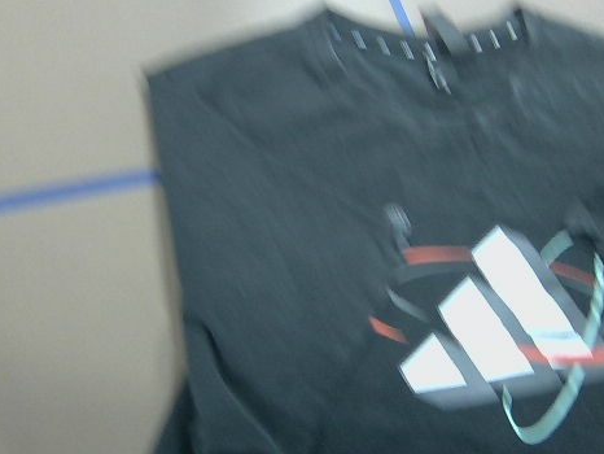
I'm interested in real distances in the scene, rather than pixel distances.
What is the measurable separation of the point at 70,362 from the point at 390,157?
265 mm

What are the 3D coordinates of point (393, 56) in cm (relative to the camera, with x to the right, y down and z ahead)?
(7.7, -14.4, 51.1)

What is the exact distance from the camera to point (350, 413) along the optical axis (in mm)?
379

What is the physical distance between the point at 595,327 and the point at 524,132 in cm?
16.3

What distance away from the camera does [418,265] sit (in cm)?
42.8

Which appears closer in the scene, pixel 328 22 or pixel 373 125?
pixel 373 125

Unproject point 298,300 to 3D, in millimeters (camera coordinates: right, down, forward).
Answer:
(-2, 49, 403)

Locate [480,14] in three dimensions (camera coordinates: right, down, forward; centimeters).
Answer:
(16.5, -19.6, 55.8)

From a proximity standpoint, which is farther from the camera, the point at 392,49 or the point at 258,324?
the point at 392,49

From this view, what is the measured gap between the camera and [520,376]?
41.0cm

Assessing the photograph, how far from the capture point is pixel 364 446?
0.37 m

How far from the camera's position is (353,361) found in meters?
0.39

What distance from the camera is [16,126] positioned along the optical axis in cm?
43.0

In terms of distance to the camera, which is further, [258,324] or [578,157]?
[578,157]

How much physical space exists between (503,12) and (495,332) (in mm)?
316

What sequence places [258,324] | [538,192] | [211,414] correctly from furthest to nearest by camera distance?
1. [538,192]
2. [258,324]
3. [211,414]

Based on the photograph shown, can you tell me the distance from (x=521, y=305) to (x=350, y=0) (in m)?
0.30

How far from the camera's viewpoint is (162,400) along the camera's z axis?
0.38 m

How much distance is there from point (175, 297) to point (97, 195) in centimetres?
9.2

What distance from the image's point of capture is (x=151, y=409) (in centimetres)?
37.4

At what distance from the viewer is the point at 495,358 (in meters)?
0.41

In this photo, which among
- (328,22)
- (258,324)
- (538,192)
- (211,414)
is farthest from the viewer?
(328,22)

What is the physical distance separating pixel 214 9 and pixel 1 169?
0.698ft
